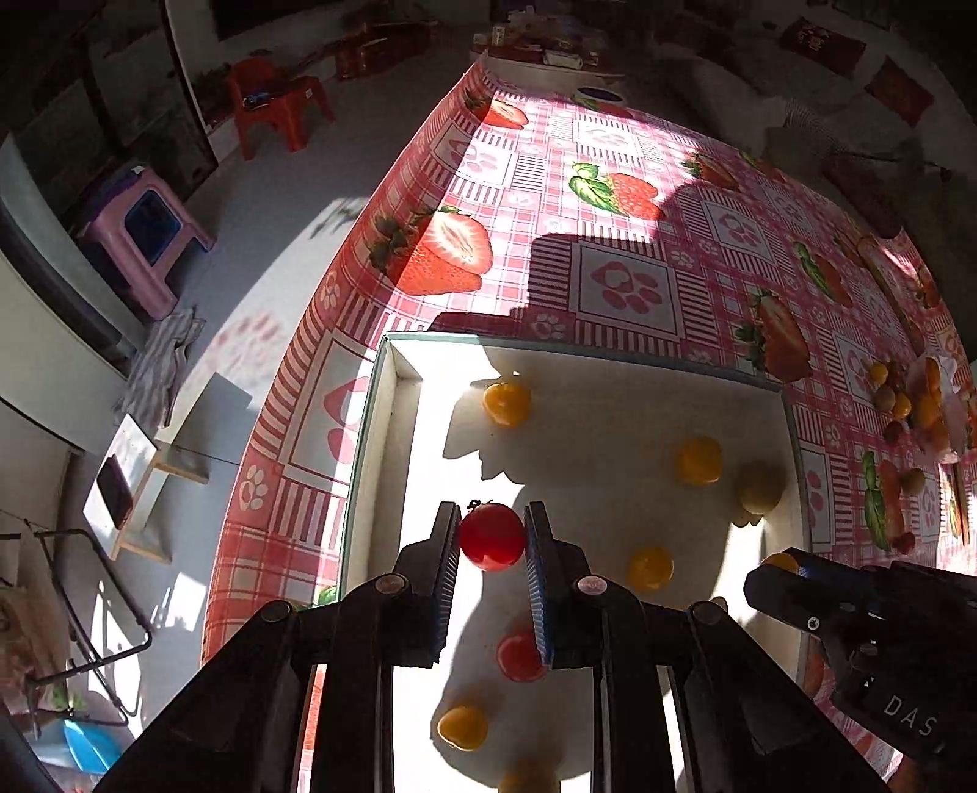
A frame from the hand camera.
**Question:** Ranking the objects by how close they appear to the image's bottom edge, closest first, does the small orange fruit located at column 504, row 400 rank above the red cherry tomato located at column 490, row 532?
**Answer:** No

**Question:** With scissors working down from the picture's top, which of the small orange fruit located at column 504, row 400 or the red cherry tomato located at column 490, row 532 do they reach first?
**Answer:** The small orange fruit

